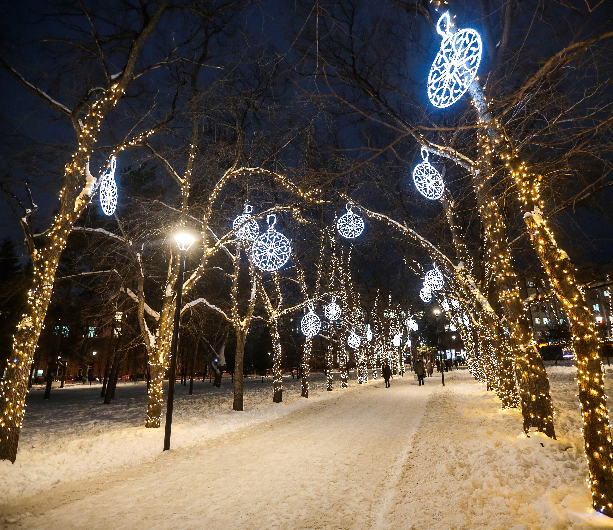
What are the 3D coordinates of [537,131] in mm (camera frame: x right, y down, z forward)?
(3535, -2033, 5195)

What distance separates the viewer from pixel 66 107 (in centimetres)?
781

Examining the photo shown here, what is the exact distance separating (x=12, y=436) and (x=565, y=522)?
841 cm

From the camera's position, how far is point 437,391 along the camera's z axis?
18609 mm

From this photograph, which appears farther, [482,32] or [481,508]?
[482,32]

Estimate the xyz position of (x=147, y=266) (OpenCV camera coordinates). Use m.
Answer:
(-7.34, 0.06, 15.64)

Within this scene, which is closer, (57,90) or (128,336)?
(57,90)

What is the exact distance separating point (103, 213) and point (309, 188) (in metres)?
6.22

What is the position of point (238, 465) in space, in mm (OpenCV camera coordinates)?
(-1222, 3631, 6145)

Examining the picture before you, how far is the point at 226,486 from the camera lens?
5.12 m

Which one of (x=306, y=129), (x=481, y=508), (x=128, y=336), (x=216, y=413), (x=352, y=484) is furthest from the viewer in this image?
(x=128, y=336)

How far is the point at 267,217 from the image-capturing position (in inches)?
619

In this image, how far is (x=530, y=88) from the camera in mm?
4852

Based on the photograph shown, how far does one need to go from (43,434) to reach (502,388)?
13631 millimetres

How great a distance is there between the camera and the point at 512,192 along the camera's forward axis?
289 inches

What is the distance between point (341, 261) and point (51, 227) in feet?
65.5

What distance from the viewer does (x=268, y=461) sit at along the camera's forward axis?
6.32m

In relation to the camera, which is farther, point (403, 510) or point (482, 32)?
point (482, 32)

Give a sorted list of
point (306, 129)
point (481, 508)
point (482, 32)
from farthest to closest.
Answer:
1. point (306, 129)
2. point (482, 32)
3. point (481, 508)

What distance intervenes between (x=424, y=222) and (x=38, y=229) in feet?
50.5

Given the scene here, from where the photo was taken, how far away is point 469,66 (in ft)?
15.3

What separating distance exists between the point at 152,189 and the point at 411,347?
5334 cm

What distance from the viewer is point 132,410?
15625 mm
